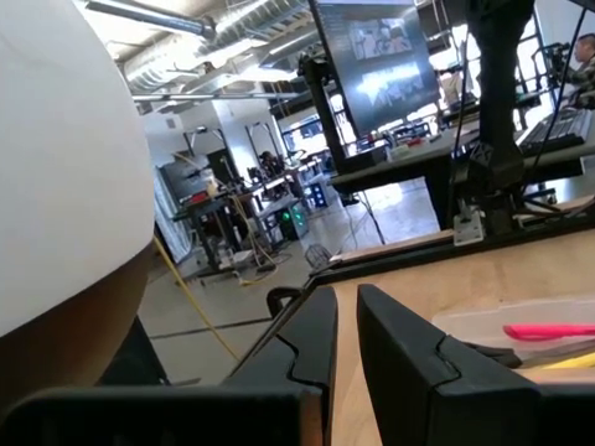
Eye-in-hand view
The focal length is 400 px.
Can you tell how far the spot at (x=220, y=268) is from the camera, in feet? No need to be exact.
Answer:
15 feet
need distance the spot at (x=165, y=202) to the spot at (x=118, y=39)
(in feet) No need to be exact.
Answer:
6 feet
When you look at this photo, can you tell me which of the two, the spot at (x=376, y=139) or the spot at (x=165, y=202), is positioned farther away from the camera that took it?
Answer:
the spot at (x=165, y=202)
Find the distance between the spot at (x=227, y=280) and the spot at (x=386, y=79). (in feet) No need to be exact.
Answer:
12 feet
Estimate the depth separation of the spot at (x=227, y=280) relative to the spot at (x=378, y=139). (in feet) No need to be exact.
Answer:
11 feet
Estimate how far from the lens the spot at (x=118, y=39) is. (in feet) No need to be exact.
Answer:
15 feet
